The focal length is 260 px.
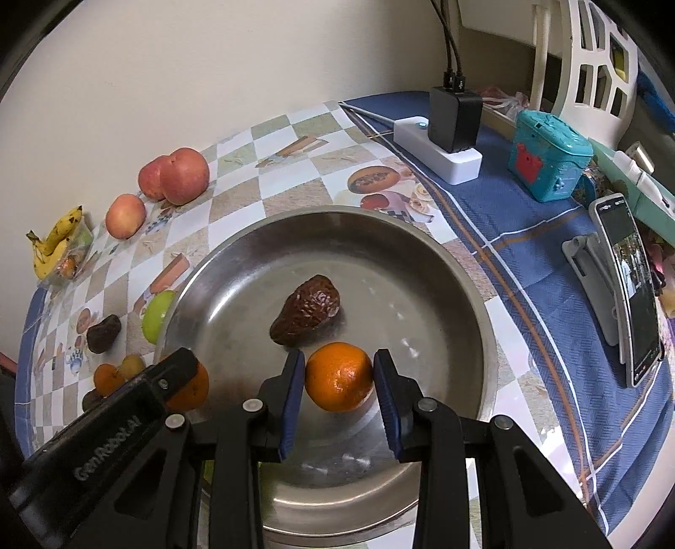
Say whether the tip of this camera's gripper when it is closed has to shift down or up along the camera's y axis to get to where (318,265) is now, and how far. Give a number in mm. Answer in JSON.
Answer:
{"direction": "up", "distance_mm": 56}

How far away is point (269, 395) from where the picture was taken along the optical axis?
0.085 meters

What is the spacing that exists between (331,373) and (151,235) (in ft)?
1.055

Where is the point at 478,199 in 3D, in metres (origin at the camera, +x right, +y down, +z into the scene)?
(0.136, -0.087, 0.211)

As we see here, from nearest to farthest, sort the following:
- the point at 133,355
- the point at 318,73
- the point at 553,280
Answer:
the point at 553,280, the point at 133,355, the point at 318,73

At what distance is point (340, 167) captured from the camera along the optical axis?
25.6 cm

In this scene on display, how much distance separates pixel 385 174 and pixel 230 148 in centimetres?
27.9

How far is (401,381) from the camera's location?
0.093 m

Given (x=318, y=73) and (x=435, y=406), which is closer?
(x=435, y=406)

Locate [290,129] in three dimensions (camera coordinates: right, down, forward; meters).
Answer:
(-0.071, -0.249, 0.343)

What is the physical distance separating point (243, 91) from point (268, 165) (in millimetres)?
184

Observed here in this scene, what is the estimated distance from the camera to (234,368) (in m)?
0.179

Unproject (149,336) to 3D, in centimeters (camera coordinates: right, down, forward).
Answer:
(-16.0, 3.9, 17.7)

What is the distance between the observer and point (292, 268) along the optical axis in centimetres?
21.1

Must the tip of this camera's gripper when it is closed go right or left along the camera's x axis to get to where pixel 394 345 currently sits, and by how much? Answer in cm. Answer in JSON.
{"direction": "right", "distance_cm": 3.8}

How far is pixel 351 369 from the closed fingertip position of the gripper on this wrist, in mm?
13

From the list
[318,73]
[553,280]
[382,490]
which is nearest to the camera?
[382,490]

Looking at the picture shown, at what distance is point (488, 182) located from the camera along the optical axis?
227 millimetres

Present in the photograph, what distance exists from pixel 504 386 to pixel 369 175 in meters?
0.221

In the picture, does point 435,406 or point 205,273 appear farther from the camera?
point 205,273

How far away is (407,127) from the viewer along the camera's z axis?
0.839ft

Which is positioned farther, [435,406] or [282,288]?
[282,288]

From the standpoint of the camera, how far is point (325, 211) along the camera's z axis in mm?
196

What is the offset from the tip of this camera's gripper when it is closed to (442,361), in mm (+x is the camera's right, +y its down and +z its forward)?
(67, 9, 23)

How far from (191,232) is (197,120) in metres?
0.257

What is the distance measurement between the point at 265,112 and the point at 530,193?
42.9cm

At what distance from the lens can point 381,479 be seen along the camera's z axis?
123 millimetres
